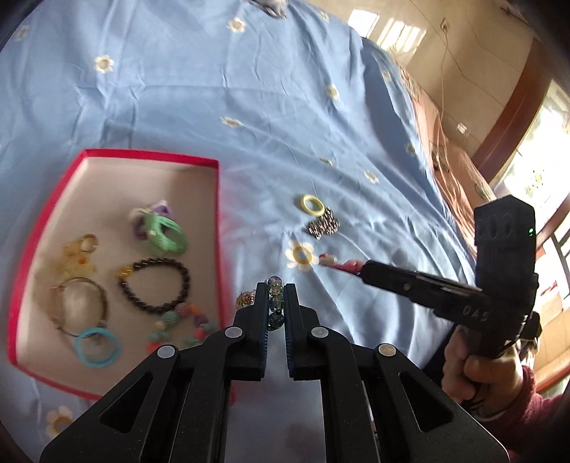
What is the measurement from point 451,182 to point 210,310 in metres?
1.159

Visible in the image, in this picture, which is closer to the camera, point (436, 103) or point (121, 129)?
point (121, 129)

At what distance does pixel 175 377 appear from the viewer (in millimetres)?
58

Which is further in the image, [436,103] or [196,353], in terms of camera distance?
[436,103]

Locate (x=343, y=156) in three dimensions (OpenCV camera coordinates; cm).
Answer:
(16.6, -18.8, 49.1)

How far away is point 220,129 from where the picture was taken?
369 mm

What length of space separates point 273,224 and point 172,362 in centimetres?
22.9

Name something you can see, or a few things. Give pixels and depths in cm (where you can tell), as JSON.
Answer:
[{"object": "brown cloth", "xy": [455, 171], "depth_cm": 87.6}, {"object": "blue flowered sheet", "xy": [249, 106], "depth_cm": 43.1}, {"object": "silver metal band", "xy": [323, 225]}, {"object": "red box", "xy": [214, 199]}, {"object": "yellow ring", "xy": [312, 206]}, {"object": "glass-bead bracelet", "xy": [275, 303]}]

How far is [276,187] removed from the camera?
1.064 ft

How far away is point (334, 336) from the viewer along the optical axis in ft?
0.249

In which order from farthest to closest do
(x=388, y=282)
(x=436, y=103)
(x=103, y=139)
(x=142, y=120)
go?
(x=436, y=103)
(x=142, y=120)
(x=103, y=139)
(x=388, y=282)

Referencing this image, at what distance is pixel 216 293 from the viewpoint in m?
0.197

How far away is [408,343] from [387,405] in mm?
233

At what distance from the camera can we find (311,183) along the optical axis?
35.4cm

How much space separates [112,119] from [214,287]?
0.395 m

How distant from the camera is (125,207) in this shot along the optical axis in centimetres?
21.6

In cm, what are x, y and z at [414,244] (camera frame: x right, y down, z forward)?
(27.0, 1.9, 36.4)

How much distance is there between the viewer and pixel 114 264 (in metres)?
0.174
